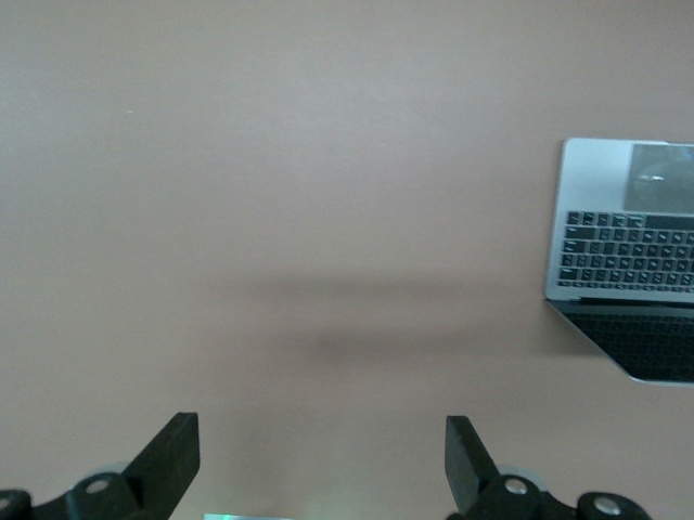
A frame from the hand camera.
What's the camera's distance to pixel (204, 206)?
0.557 m
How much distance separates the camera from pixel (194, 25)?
0.514 m
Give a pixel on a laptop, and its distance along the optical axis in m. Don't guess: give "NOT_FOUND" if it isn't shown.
(629, 255), 0.549 m
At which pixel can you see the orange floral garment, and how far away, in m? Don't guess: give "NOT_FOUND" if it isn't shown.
NOT_FOUND
